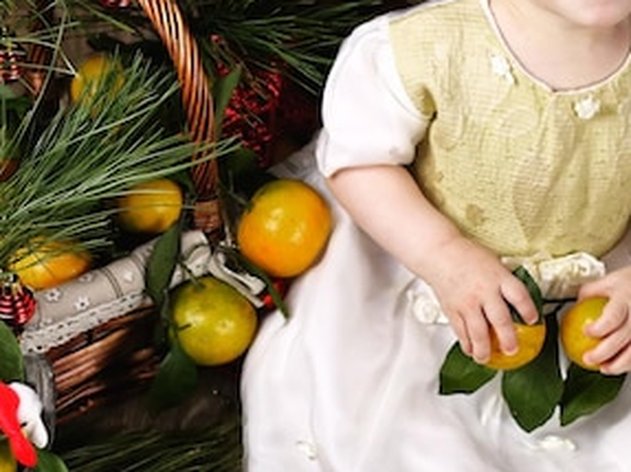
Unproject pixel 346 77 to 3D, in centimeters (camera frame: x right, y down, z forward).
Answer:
(2, -13, 157)

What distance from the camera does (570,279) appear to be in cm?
162

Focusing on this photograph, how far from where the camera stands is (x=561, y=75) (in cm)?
152

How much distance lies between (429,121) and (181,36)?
0.72 ft

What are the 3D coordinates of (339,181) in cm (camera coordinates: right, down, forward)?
(2, -5, 160)

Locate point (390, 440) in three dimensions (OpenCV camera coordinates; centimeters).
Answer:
(6, 17, 159)

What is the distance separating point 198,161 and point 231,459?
0.97ft

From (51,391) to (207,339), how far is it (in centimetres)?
19

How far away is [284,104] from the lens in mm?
1730

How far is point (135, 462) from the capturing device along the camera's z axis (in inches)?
65.3

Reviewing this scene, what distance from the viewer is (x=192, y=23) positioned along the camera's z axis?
169cm

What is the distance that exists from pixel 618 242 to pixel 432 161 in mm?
191

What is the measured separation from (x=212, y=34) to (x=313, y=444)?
0.37 meters

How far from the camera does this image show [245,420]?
5.35 ft

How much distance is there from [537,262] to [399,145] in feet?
0.52

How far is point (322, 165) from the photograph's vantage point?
5.29 feet

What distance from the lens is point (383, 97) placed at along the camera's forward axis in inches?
61.4

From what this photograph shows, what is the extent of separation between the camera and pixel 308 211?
163cm
